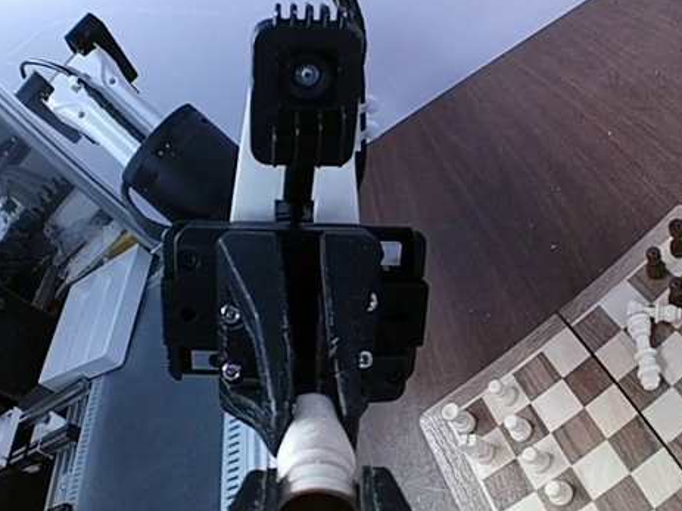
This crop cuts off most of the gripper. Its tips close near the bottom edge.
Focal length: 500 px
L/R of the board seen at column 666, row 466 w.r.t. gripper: right
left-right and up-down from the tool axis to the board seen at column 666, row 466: right by 9 in, then down by 6 in
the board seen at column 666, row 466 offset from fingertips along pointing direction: 4 in
